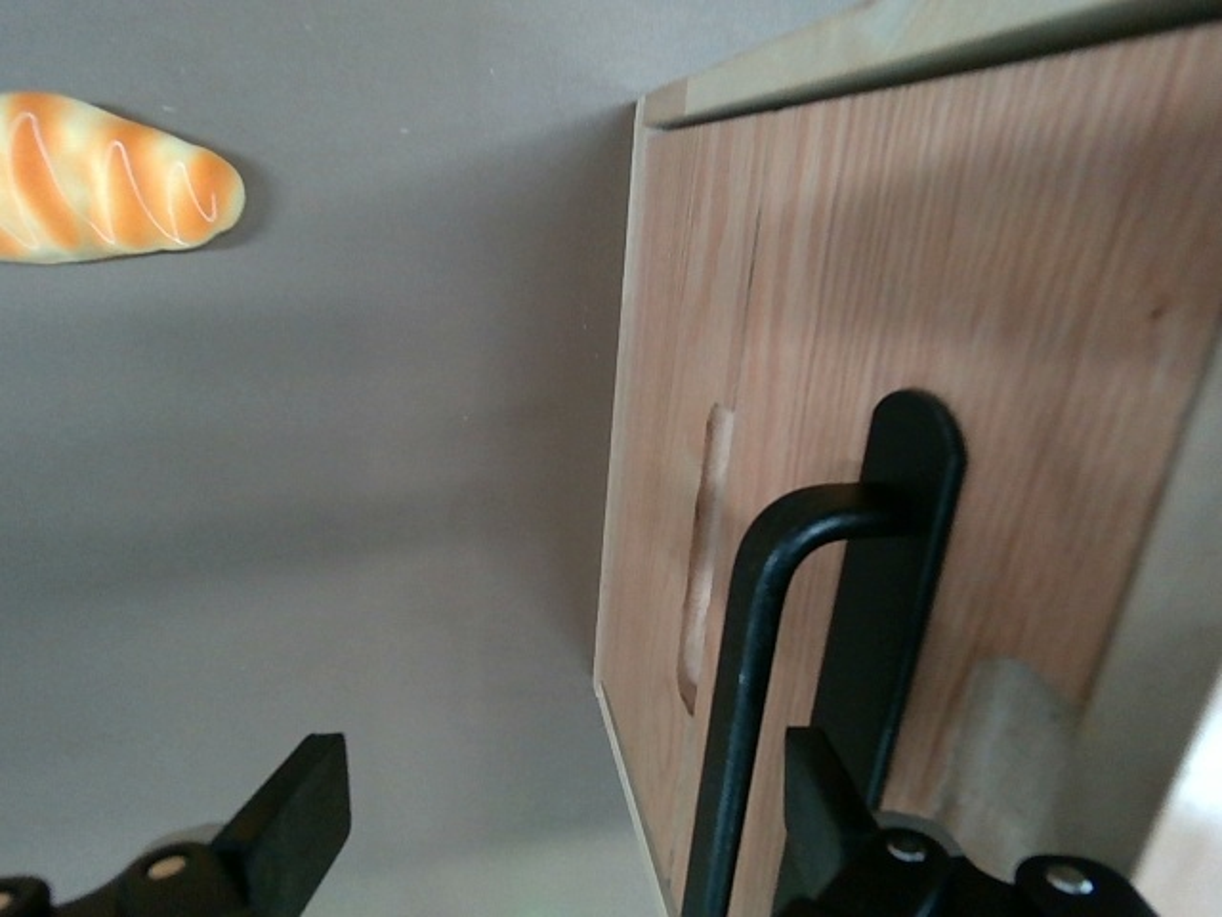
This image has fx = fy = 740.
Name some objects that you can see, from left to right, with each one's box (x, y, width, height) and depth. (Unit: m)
1. toy bread: [0, 92, 244, 172], 0.290 m
2. wooden cabinet: [596, 25, 626, 892], 0.117 m

